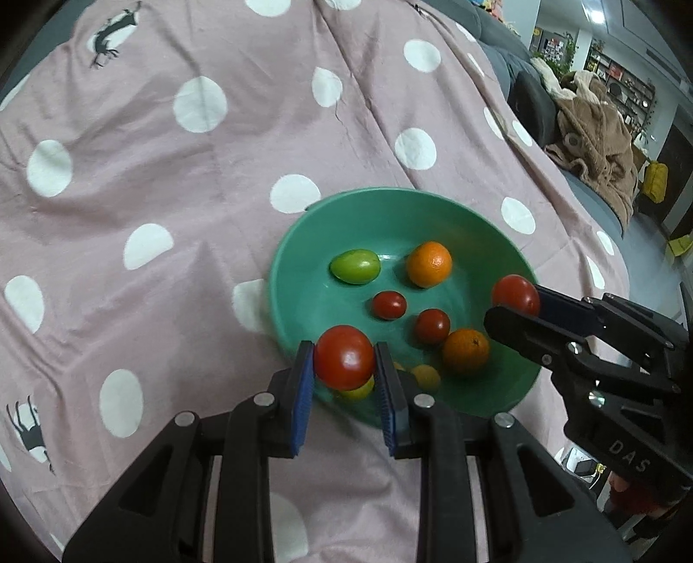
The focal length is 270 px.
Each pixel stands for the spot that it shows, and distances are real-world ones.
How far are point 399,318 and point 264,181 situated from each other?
247mm

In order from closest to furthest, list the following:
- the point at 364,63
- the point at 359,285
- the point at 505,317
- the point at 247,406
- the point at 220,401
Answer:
the point at 247,406 → the point at 505,317 → the point at 220,401 → the point at 359,285 → the point at 364,63

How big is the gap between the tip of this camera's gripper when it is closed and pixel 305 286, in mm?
99

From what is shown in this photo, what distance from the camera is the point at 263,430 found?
6.5cm

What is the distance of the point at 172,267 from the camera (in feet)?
0.752

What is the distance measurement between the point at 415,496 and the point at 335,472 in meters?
0.056

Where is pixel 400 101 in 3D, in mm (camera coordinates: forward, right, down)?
(337, 84, -281)

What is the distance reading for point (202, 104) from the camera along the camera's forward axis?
218 mm

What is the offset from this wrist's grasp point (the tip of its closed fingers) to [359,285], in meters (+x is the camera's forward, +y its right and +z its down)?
(0.122, 0.012, -0.032)

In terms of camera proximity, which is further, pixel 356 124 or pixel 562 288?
pixel 356 124

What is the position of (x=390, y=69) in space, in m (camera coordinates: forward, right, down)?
(0.314, 0.069, -0.335)

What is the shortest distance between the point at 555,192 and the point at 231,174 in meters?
0.514

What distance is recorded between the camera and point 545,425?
6.70 inches

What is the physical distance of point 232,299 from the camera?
0.201 m

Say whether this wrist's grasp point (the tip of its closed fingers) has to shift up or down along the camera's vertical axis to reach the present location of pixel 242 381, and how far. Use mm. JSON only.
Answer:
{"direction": "down", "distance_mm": 42}

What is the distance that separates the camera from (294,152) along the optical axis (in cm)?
33.6

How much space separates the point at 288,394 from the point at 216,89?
32.2 cm

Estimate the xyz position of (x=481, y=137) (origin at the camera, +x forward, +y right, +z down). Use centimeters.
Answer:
(34.8, 22.2, -23.9)

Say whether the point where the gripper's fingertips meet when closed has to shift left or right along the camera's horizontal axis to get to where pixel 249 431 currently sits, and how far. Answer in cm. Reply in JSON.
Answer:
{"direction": "left", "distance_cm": 2.6}

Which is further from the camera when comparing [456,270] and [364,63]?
[364,63]

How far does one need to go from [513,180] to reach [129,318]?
570 mm

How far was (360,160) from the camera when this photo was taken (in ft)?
1.192

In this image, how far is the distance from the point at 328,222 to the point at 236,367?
14.0 cm

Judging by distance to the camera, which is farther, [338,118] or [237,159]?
[338,118]

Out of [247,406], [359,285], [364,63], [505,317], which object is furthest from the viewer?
[364,63]

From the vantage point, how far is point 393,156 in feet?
1.182

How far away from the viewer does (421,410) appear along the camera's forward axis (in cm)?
7.1
